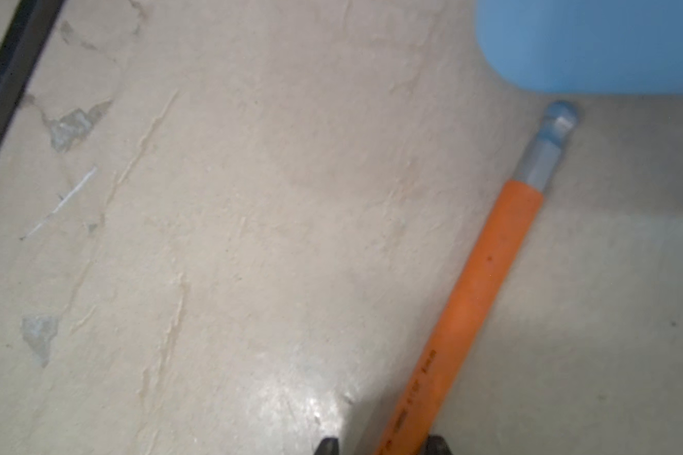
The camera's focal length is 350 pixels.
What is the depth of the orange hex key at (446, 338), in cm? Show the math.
Actual span ≈ 1.0 cm
Opposite edges: (432, 331), (469, 349)
Span in the image = √((469 − 432)² + (349 − 331)²) = 41 px
Depth = focal length × actual span ÷ span in the image = 350 × 1.0 ÷ 41 = 8.5 cm
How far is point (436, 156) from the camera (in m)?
0.099
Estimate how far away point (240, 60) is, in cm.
11.1
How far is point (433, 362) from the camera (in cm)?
9.0
